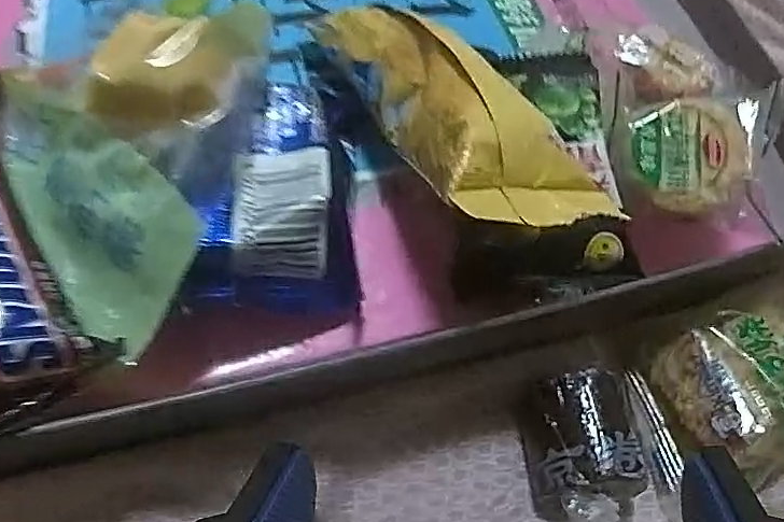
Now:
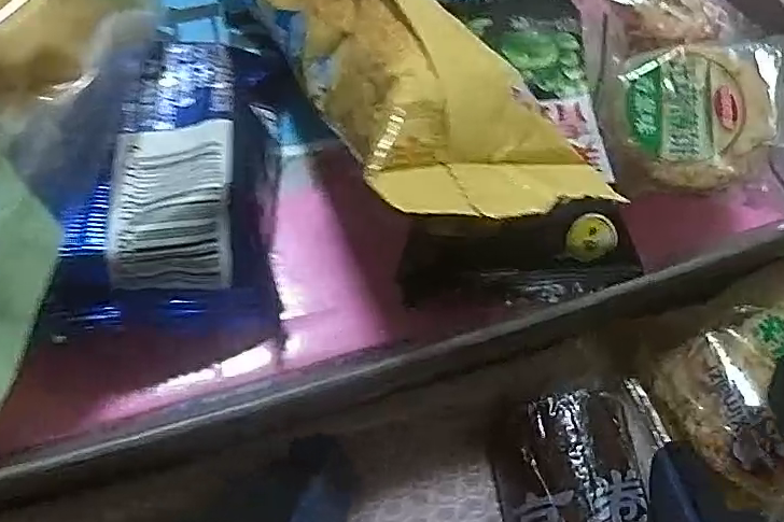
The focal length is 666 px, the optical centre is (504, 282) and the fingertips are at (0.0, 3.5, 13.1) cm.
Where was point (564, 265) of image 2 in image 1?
[582, 273]
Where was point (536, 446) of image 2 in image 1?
[556, 411]
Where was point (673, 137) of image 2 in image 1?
[669, 173]
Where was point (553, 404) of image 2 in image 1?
[569, 379]
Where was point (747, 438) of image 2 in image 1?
[723, 413]
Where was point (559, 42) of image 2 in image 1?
[581, 95]
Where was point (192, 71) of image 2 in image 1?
[292, 108]
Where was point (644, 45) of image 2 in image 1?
[649, 98]
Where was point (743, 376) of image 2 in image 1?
[721, 364]
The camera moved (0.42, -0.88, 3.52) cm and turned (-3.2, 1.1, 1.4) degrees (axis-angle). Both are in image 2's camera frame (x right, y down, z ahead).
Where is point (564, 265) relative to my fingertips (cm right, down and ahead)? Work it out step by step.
Same point in image 1: (582, 273)
Lens distortion: small
Corrected for the turn = (582, 273) rotated by (3.2, -1.1, -1.4) degrees = (569, 234)
Shift in y = 234 - 265 = -31 px
Pixels from centre = 234 - 282 = -48 px
Depth = (focal length * move down - pixels from centre * move ahead) / shift = (666 * (-0.88) - (-48) * 3.52) / (-31) = (-586.08 - (-168.96)) / (-31) = -417.12 / (-31) = 13.5 cm
Right of the camera = (x - centre x) * depth / focal length = (564 - 504) * 13.5 / 666 = 1.2 cm
Down from the camera = (y - centre y) * depth / focal length = (265 - 282) * 13.5 / 666 = -0.3 cm
From the fingertips = (right, down, depth) - fingertips = (1.2, -0.3, 13.5) - (0.0, 3.5, 13.1) = (1.2, -3.8, 0.4) cm
Would closing now pinch that exact spot? no
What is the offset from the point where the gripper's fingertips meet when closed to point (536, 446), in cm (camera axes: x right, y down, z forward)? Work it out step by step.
Same point in image 1: (556, 411)
Lens distortion: small
Corrected for the turn = (556, 411) rotated by (3.2, -1.1, -1.4) degrees = (545, 372)
Shift in y = 372 - 446 = -74 px
Pixels from centre = 372 - 282 = 90 px
Depth = (focal length * move down - pixels from centre * move ahead) / shift = (666 * (-0.88) - 90 * 3.52) / (-74) = (-586.08 - 316.8) / (-74) = -902.88 / (-74) = 12.2 cm
Right of the camera = (x - centre x) * depth / focal length = (536 - 504) * 12.2 / 666 = 0.6 cm
Down from the camera = (y - centre y) * depth / focal length = (446 - 282) * 12.2 / 666 = 3.0 cm
From the fingertips = (right, down, depth) - fingertips = (0.6, 3.0, 12.2) - (0.0, 3.5, 13.1) = (0.6, -0.5, -0.9) cm
Would closing now pinch that exact spot? yes
